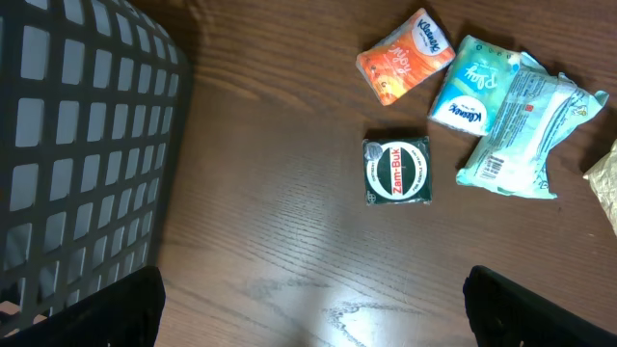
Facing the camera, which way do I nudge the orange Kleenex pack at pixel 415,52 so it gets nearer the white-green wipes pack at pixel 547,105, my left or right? left
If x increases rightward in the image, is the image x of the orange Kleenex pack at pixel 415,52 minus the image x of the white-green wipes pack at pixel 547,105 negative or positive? negative
